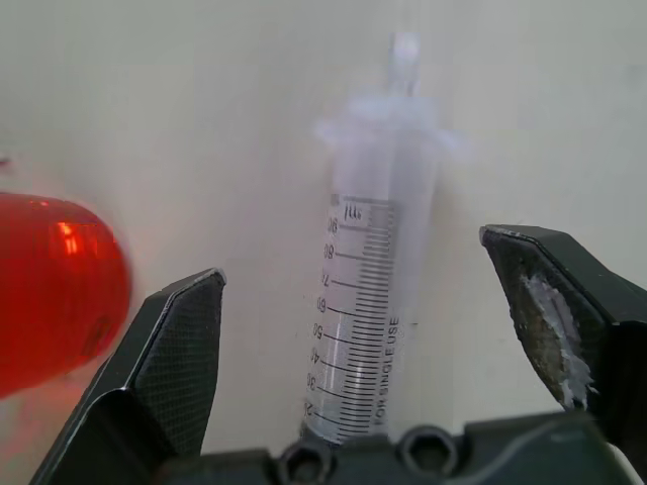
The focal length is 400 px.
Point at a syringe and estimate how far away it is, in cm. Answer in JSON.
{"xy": [374, 268], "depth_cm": 12.6}
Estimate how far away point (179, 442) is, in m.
0.068
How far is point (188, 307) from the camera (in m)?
0.082
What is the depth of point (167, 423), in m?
0.066
